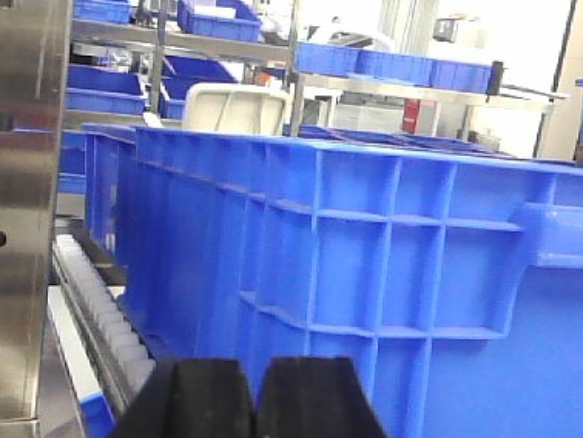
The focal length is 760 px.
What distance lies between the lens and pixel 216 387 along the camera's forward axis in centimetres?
10.4

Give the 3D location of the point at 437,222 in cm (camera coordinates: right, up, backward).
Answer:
(6.3, -0.2, -33.7)

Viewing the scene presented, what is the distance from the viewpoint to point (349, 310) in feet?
1.10

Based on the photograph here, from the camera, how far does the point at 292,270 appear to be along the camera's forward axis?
13.43 inches

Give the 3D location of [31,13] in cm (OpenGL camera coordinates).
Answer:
(-9.7, 7.7, -27.7)

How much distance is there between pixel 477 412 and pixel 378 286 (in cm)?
8.5

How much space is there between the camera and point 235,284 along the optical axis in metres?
0.40

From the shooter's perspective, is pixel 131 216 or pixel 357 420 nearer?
pixel 357 420

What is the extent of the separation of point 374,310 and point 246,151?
10.9 cm

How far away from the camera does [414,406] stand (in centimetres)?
35.0

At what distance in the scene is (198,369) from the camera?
10.8 cm

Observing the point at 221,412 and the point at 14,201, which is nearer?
the point at 221,412

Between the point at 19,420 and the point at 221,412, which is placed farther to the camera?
the point at 19,420

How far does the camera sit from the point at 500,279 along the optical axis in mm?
360

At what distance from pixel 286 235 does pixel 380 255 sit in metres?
0.04

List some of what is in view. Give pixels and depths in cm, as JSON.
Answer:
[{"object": "blue bin", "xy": [458, 303], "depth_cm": 35.4}, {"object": "roller track", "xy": [111, 320], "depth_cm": 62.5}]

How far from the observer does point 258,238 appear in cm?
38.1

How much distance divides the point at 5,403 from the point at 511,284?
0.23 metres
